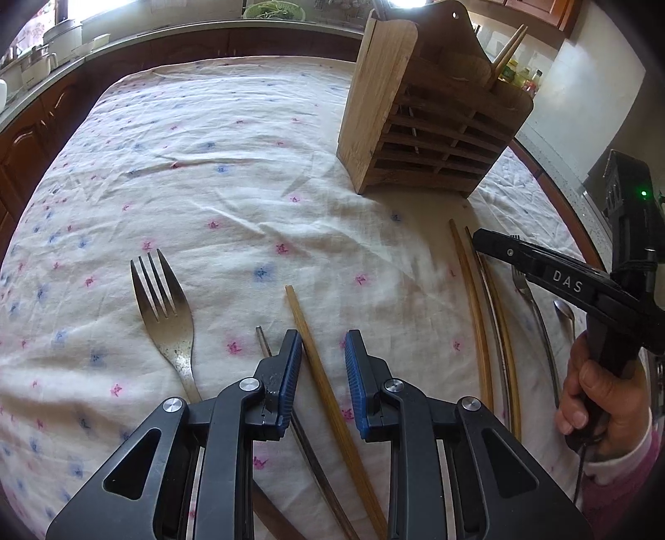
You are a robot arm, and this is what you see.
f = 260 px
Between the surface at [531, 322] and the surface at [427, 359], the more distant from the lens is the surface at [531, 322].
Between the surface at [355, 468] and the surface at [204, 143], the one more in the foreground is the surface at [355, 468].
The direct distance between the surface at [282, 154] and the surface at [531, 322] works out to 10.6 inches.
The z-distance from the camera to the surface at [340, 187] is 7.7 inches.
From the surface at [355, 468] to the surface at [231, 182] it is 7.9 inches.
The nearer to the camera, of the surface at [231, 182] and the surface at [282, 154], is the surface at [231, 182].
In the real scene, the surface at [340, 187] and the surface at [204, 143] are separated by 5.2 inches, point to point.
